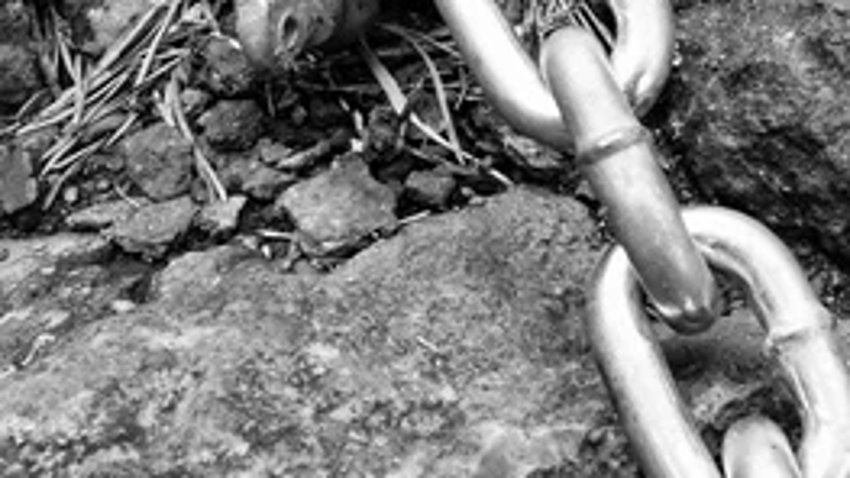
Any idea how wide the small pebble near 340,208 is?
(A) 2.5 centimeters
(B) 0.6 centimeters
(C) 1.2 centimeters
(A) 2.5 centimeters
